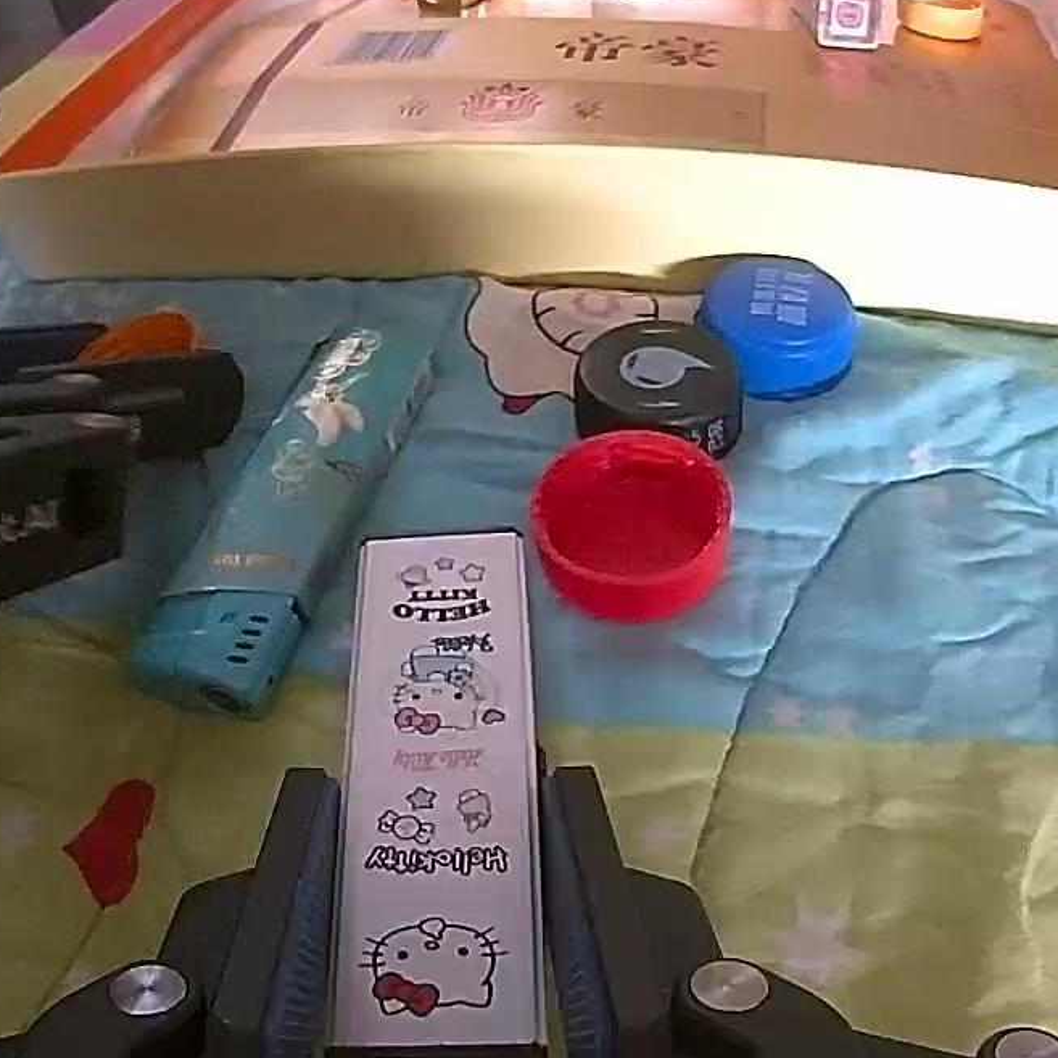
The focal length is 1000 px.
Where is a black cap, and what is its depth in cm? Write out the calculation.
Position in the image: (656, 390)
Endpoints: (577, 370), (744, 397)
Apparent size = sqrt((744 - 577)**2 + (397 - 370)**2) = 169 px
Physical size ~ 2.9 cm
Distance from the camera = focal length * physical size / apparent size = 1000 * 2.9 / 169 = 17.2 cm
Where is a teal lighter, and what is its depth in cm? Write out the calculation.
Position in the image: (306, 503)
Endpoints: (249, 458), (363, 523)
Apparent size = sqrt((363 - 249)**2 + (523 - 458)**2) = 131 px
Physical size ~ 2.3 cm
Distance from the camera = focal length * physical size / apparent size = 1000 * 2.3 / 131 = 17.6 cm
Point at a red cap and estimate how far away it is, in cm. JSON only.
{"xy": [632, 527], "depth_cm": 15.1}
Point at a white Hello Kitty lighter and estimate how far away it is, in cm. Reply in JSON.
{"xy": [438, 696], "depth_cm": 13.0}
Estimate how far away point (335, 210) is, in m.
0.20
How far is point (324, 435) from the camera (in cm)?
17.0
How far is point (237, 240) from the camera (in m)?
0.22
